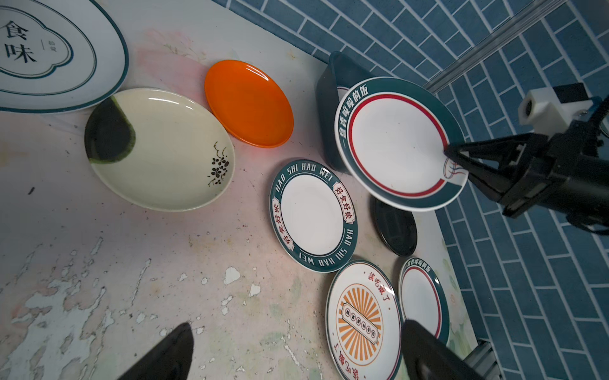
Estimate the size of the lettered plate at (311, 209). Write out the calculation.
Real size ≈ 18.1 cm
Edge pixels: (287, 164), (339, 268)
Size in the image = √((339 − 287)² + (268 − 164)²) = 116 px
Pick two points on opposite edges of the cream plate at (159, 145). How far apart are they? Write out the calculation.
Real size ≈ 14.5 cm
Edge pixels: (141, 205), (178, 94)
Size in the image = √((178 − 141)² + (205 − 94)²) = 117 px
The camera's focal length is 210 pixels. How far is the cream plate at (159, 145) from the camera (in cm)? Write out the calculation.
Distance = focal length × real size ÷ size in the image = 210 × 14.5 ÷ 117 = 26.0 cm
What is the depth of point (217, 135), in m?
0.303
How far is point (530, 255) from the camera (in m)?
0.533
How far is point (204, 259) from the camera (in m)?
0.256
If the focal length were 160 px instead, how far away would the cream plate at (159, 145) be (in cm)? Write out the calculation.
Distance = focal length × real size ÷ size in the image = 160 × 14.5 ÷ 117 = 19.8 cm
